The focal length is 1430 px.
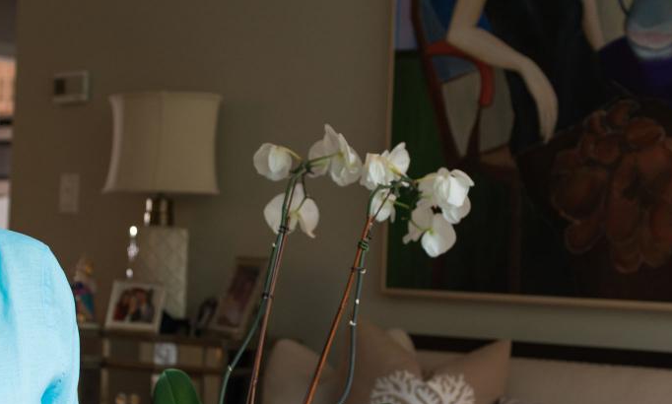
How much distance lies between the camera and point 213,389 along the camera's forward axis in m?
4.31

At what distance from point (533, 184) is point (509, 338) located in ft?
1.45

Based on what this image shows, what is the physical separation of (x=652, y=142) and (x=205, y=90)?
1.66 meters

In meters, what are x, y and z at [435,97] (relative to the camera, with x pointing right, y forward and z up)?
(0.29, 4.22, 0.31)

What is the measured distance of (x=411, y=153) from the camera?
4.30 meters

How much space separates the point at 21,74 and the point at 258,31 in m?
1.16

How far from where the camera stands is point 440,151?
4.20m

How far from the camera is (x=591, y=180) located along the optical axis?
3.89 meters

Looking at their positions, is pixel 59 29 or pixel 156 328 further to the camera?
pixel 59 29

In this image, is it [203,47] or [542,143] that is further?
[203,47]

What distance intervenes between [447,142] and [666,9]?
0.74 meters

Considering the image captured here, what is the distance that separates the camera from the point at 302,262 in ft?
14.8

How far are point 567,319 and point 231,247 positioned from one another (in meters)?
1.27

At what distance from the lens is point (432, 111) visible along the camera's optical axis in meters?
4.22

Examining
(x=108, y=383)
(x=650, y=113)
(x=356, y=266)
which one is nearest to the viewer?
(x=356, y=266)

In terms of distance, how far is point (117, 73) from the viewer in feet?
16.7

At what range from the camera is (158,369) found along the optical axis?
4.39 meters

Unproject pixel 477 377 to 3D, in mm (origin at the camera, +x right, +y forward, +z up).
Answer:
(362, 3675, -452)

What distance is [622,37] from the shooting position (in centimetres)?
387

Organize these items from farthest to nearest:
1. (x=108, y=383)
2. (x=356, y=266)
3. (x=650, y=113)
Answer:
(x=108, y=383), (x=650, y=113), (x=356, y=266)

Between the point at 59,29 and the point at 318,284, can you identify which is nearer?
the point at 318,284

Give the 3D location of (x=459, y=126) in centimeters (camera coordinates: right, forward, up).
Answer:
(36, 416, 22)

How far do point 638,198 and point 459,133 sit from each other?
60 cm
